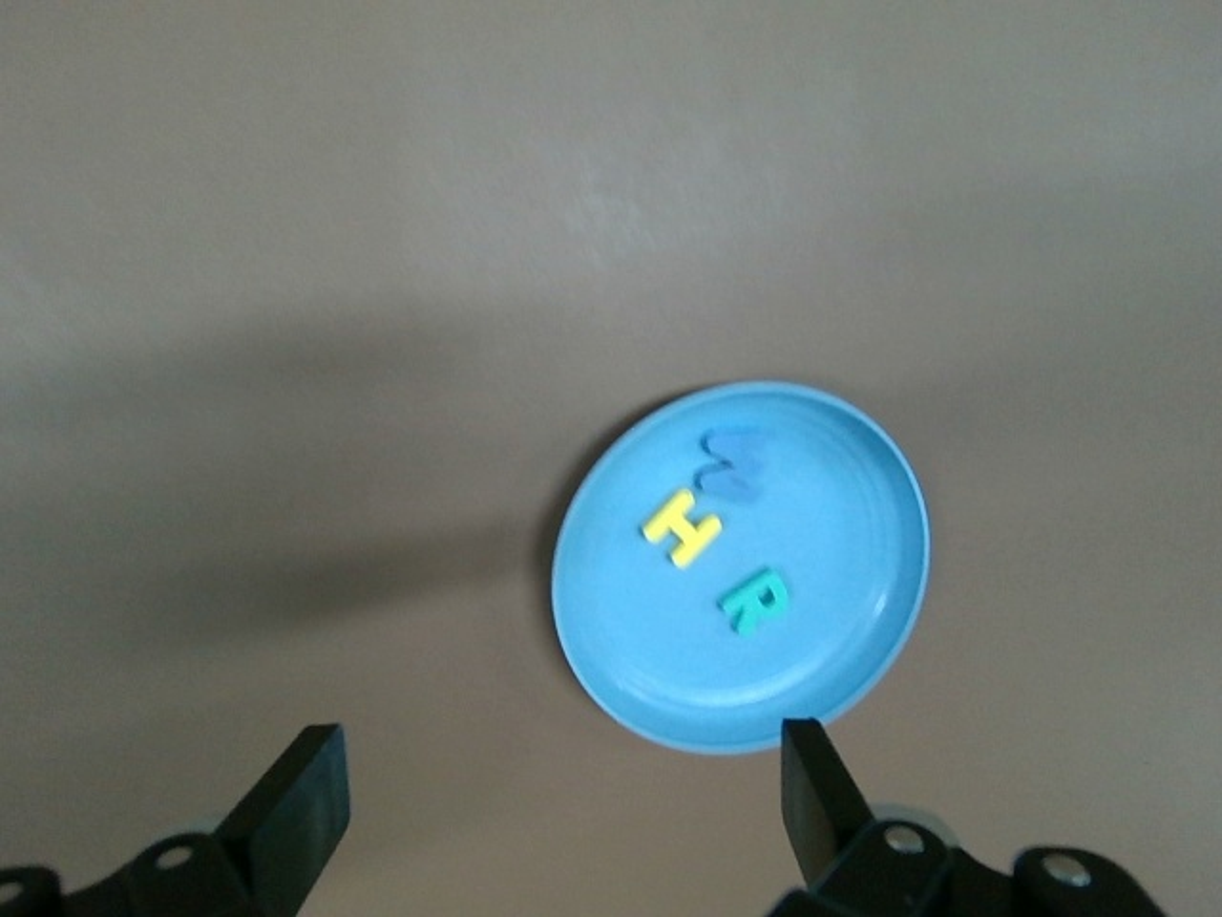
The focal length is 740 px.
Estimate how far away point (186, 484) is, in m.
0.34
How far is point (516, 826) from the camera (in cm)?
40.9
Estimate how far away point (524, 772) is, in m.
0.40
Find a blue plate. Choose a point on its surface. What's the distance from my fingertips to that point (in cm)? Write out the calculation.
Where the fingertips would meet: pixel (566, 730), depth ≈ 16.4 cm
Blue plate: pixel (739, 574), depth ≈ 39.1 cm
Ahead = object depth − fingertip depth = 39.1 − 16.4 = 22.7 cm
Right of the fingertips ≈ 7.7 cm
Down from the fingertips ≈ 0.0 cm
Distance = √(ahead² + right² + down²) = √(22.7² + 7.7² + 0.0²) = 24.0 cm
